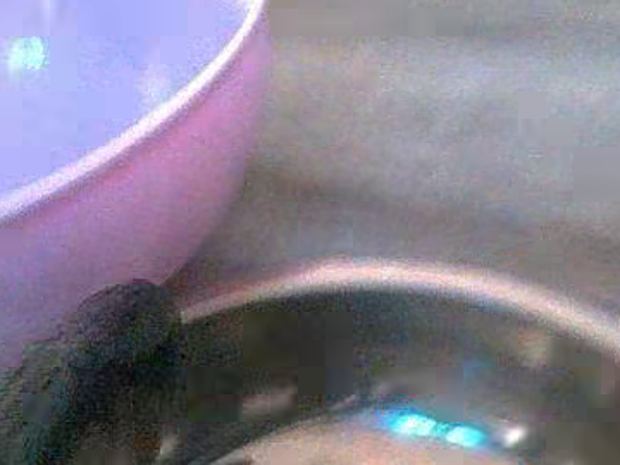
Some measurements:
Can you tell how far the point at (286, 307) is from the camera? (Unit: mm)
~130 millimetres
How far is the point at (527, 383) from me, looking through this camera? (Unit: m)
~0.119 metres
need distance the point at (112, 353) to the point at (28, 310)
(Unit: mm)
~37 millimetres
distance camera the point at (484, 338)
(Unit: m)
~0.124 metres
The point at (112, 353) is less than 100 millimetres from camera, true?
yes
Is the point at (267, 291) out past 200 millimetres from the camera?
no
